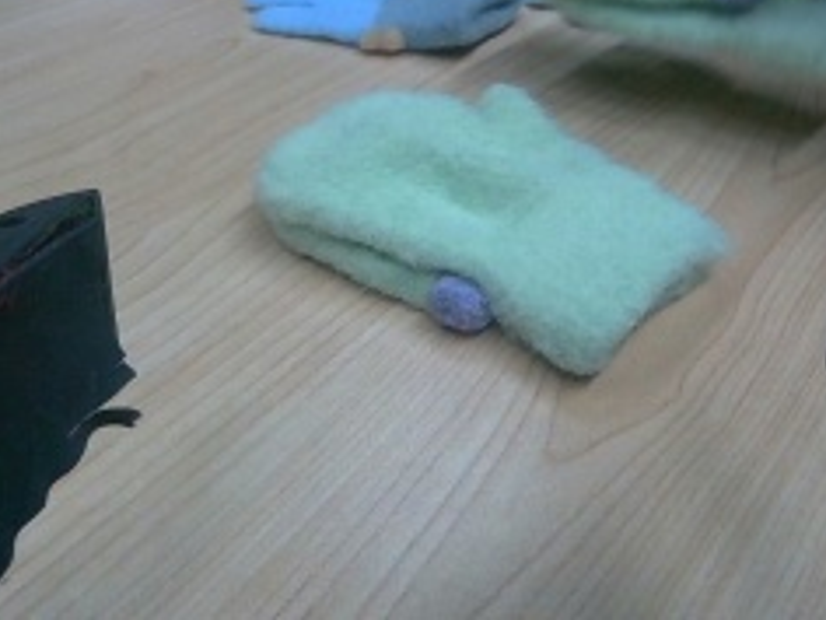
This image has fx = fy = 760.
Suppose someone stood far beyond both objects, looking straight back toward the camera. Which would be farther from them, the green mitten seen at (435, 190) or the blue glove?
the green mitten

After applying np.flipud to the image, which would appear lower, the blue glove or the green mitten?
the blue glove

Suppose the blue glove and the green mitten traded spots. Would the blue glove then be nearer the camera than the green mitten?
yes

